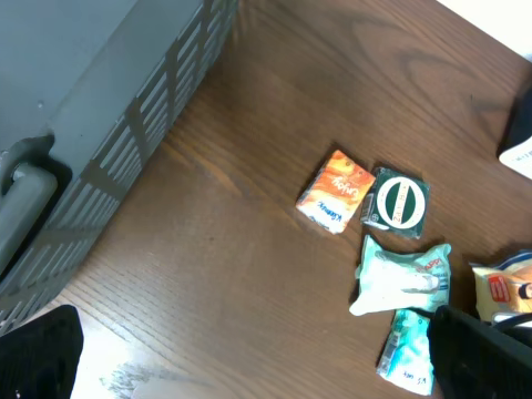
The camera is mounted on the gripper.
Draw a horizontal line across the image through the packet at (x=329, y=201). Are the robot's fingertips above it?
No.
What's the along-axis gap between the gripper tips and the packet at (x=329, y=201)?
Around 10.2 inches.
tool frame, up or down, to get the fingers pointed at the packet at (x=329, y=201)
Down.
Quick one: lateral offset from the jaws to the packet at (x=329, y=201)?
3.1 inches right.
